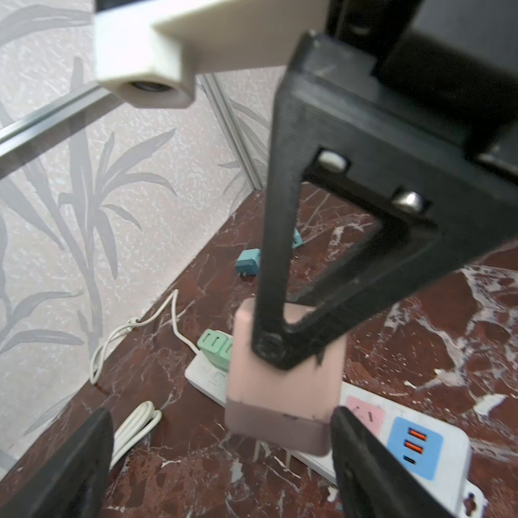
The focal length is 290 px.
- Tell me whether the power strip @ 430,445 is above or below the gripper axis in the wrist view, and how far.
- 5.4in down
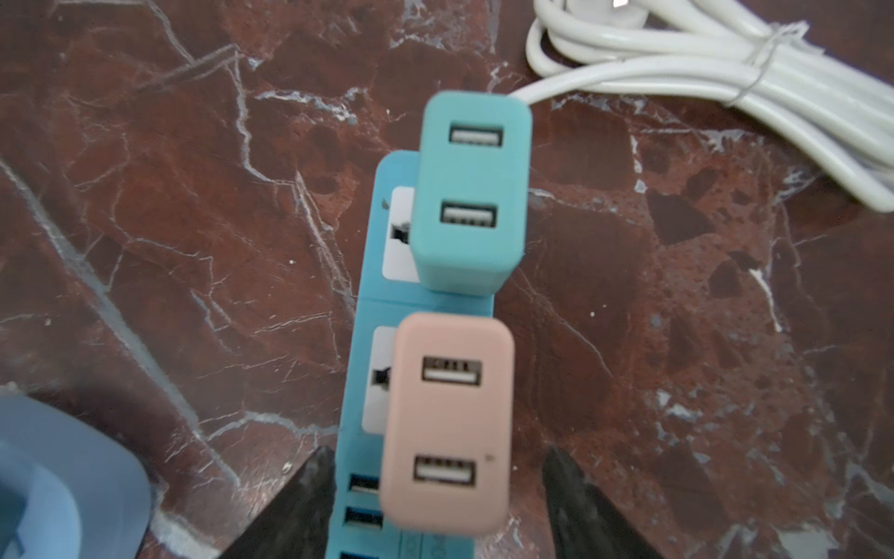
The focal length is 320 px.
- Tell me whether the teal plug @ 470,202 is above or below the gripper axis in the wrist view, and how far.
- 2.8in up
